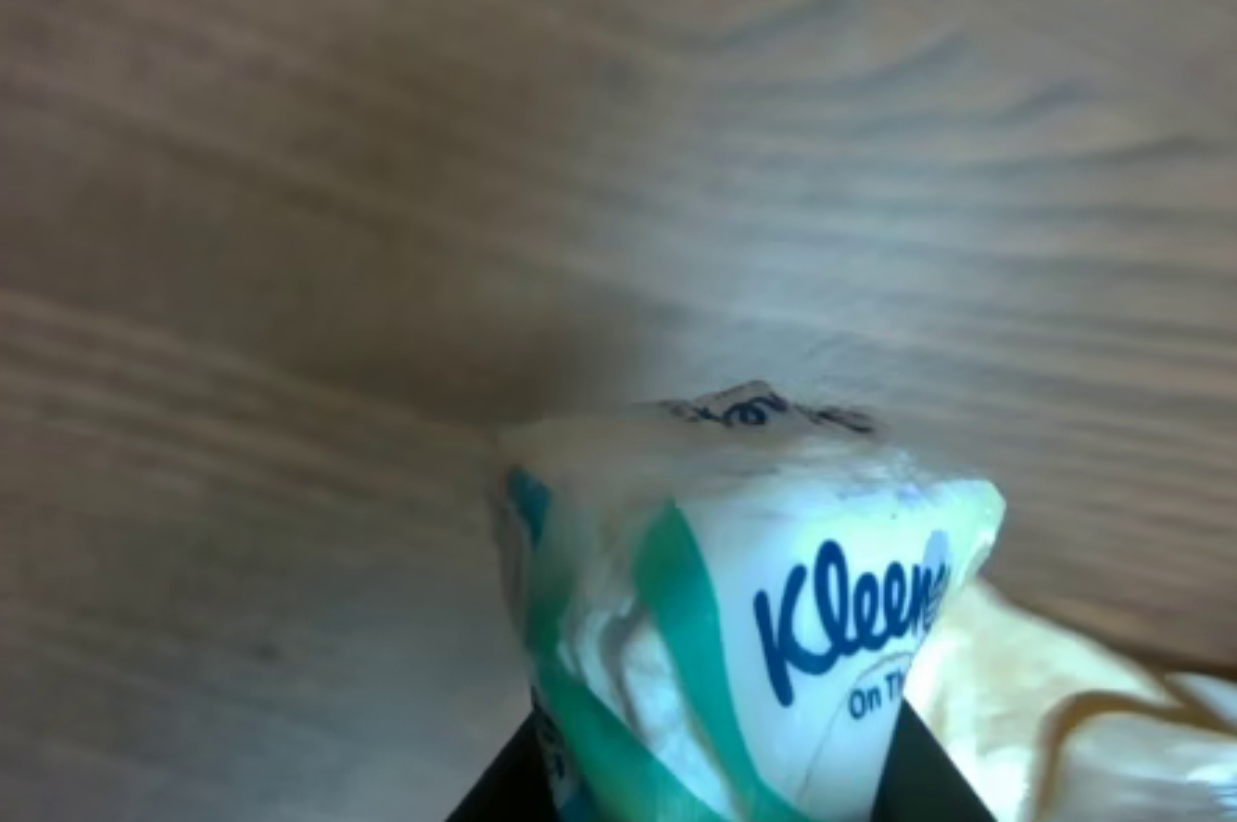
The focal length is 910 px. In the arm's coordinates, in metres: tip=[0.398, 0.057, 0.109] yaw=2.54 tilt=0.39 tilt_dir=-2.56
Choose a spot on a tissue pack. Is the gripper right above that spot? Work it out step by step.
Tissue pack: at (751, 623)
Spot straight below the gripper: (713, 707)
Error right in the picture ≈ -0.002 m
Error up in the picture ≈ 0.020 m
Picture right, in the arm's axes = (cos(yaw), sin(yaw)) = (cos(2.54), sin(2.54)) = (-0.824, 0.566)
Picture up, in the arm's axes = (-sin(yaw), cos(yaw)) = (-0.566, -0.824)
Move = error right × picture right + error up × picture up = -0.002 × (-0.824, 0.566) + 0.020 × (-0.566, -0.824) = (-0.010, -0.018) m
Goal = tip + move = (0.398, 0.057) + (-0.010, -0.018) = (0.388, 0.039) m
Length of the move = √((-0.010)² + (-0.018)²) = 0.021 m
Lined up (within 0.02 m)? 0.021 ≥ 0.02, so no
